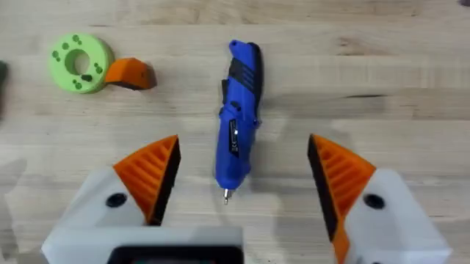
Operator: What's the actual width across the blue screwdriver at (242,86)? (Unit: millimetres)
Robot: Close to 53mm.
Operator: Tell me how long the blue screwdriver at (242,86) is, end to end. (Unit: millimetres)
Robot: It comes to about 198mm.
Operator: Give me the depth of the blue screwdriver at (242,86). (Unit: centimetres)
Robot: The depth is 35.6cm.
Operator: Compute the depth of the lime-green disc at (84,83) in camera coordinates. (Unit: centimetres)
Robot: It's about 38.6cm away.
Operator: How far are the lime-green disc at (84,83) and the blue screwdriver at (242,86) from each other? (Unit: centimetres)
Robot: It's about 23.0cm.
